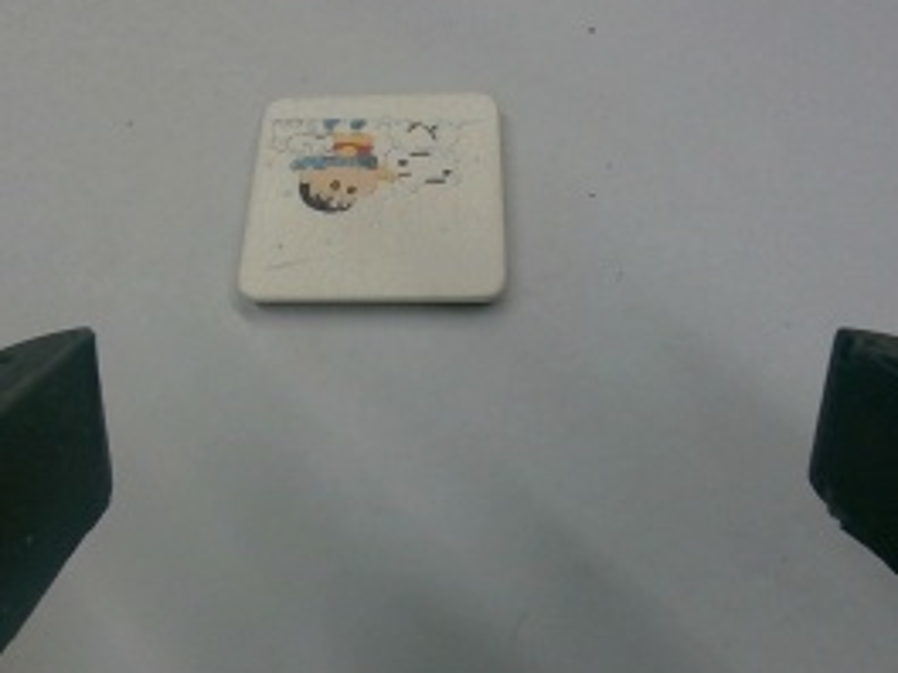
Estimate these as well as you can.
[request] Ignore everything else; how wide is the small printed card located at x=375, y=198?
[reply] Probably around 5.7 centimetres.
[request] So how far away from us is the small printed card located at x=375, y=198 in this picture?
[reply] Roughly 17.0 centimetres from the viewpoint.
